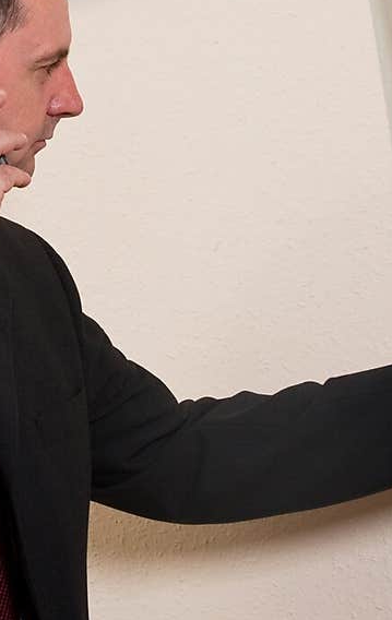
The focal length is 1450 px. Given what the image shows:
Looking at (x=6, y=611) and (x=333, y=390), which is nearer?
(x=6, y=611)

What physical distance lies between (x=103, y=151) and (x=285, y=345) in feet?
1.23

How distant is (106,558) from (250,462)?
30cm

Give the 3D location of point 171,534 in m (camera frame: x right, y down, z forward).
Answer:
(-0.03, 0.30, 1.95)

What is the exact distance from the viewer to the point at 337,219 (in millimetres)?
1892

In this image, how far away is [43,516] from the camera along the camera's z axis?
1553 mm

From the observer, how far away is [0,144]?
55.6 inches

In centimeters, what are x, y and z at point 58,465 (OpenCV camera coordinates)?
(-16, 18, 166)

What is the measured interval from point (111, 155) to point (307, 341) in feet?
1.24

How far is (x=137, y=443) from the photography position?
6.00 feet

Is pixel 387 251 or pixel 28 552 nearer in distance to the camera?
pixel 28 552

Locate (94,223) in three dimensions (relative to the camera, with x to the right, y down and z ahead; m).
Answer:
(-0.14, -0.12, 2.01)

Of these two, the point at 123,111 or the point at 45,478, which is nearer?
the point at 45,478

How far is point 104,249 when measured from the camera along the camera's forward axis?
2000 millimetres

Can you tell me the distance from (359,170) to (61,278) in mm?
410

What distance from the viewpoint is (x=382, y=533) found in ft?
6.09

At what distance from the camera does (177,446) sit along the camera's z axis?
71.8 inches

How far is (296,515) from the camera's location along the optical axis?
189cm

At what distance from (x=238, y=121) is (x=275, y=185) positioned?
0.10 metres

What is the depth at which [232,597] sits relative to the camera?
192 cm

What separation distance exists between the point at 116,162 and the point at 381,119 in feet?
1.23
